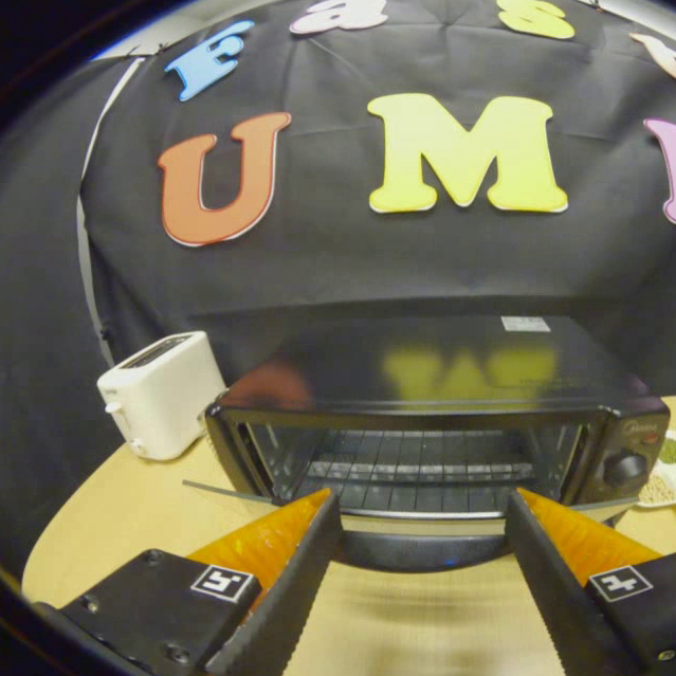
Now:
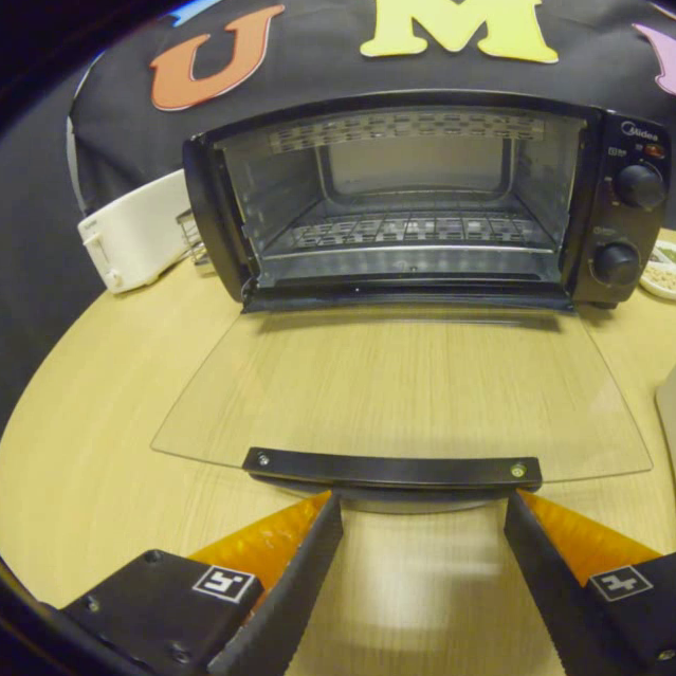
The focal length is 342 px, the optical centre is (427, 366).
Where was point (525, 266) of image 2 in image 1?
hidden
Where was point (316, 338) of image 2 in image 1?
[340, 571]
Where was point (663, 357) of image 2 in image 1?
hidden
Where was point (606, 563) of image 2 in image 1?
on the gripper
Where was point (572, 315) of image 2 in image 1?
hidden
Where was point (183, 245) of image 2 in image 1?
[199, 414]
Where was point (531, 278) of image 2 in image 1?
hidden
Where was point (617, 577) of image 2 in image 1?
on the gripper
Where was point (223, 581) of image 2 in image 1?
on the gripper
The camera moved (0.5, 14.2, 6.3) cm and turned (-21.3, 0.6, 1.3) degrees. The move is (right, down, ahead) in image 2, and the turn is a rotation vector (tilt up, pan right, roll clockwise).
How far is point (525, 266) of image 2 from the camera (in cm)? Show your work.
Match in image 1: hidden, so can't triangulate
Depth ≈ 25.8 cm
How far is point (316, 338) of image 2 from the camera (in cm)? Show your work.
Match in image 1: (340, 571)
Lens distortion: too large to triangulate
Depth ≈ 26.1 cm
